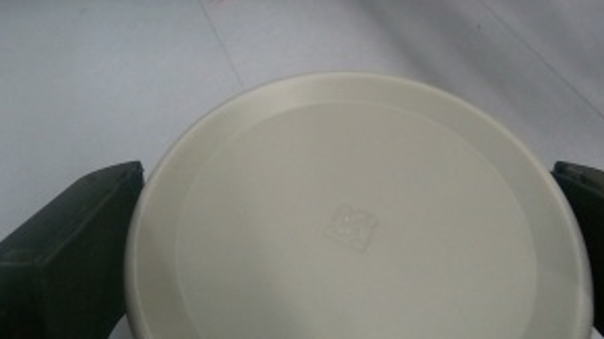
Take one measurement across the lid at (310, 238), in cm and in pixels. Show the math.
Physical size ≈ 7.6 cm
Edges: (129, 238), (580, 238)
Size in pixels = 580 − 129 = 451 px
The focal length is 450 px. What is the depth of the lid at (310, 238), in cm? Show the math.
Distance = focal length × physical size / size in pixels = 450 × 7.6 / 451 = 7.6 cm
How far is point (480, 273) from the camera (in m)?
0.07
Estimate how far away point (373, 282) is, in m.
0.07
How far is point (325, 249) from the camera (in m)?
0.07
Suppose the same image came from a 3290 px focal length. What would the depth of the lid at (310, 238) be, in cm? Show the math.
Distance = focal length × physical size / size in pixels = 3290 × 7.6 / 451 = 55.4 cm
